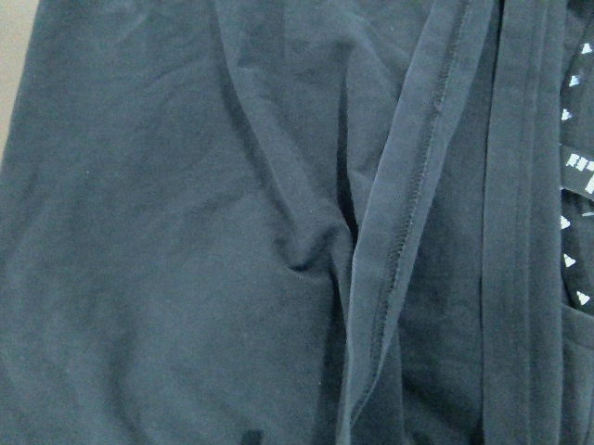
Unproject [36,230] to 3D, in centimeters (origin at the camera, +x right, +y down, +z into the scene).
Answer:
(-15.4, 0.5, 25.2)

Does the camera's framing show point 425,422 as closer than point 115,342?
Yes

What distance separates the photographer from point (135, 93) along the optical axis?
0.263m

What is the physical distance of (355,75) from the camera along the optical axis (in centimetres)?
23.6

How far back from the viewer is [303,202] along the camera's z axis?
0.760ft

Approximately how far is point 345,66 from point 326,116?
3.1cm

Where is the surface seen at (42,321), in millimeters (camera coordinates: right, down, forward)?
(-147, 58, 246)

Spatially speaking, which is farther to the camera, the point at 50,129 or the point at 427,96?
the point at 50,129

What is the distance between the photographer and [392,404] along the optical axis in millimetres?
198

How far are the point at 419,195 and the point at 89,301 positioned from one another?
0.620 ft

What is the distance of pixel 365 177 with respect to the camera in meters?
0.223

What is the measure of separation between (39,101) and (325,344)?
9.07 inches

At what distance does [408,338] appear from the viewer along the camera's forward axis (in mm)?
207

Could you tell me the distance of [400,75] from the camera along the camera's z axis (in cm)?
23.4

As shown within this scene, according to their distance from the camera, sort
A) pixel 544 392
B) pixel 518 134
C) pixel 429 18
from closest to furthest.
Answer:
1. pixel 544 392
2. pixel 518 134
3. pixel 429 18

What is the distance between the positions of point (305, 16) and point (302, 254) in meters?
0.142

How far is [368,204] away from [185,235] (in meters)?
0.104

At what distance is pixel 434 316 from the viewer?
0.680ft

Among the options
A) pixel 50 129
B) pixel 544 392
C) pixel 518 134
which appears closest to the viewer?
pixel 544 392

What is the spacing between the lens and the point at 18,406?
0.238 meters

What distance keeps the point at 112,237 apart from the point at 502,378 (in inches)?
8.48

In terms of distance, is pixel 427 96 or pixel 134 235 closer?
pixel 427 96

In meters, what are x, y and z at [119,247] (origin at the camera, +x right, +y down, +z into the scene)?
(-0.103, 0.015, 0.246)
